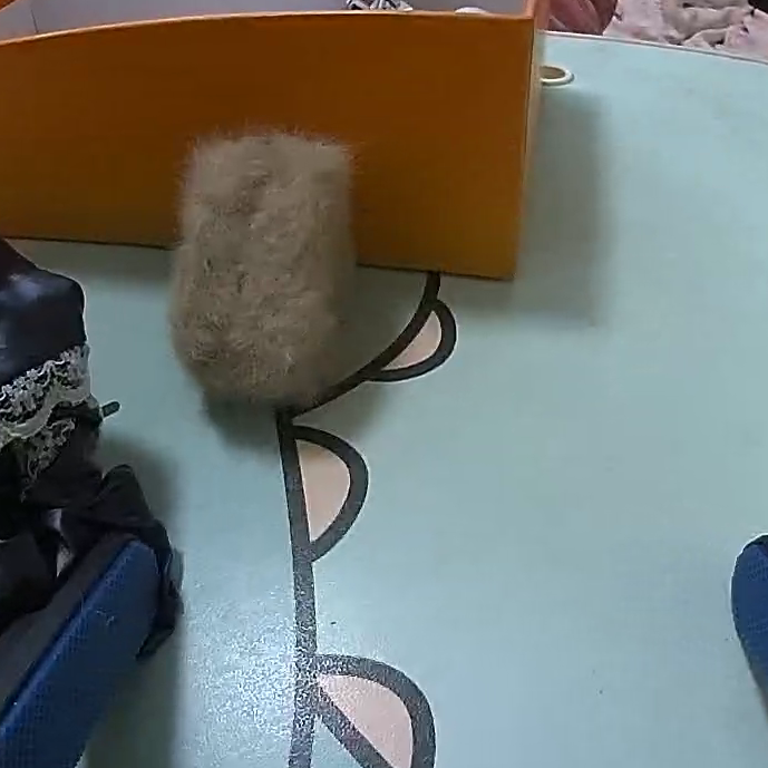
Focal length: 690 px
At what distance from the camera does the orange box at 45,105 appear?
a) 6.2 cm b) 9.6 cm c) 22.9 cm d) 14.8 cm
d)

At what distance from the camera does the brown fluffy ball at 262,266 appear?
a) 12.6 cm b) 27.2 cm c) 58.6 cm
a)

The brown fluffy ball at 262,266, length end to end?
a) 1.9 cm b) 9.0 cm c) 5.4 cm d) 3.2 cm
c)

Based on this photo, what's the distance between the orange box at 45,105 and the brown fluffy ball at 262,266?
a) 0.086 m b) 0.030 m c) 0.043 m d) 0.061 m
a)

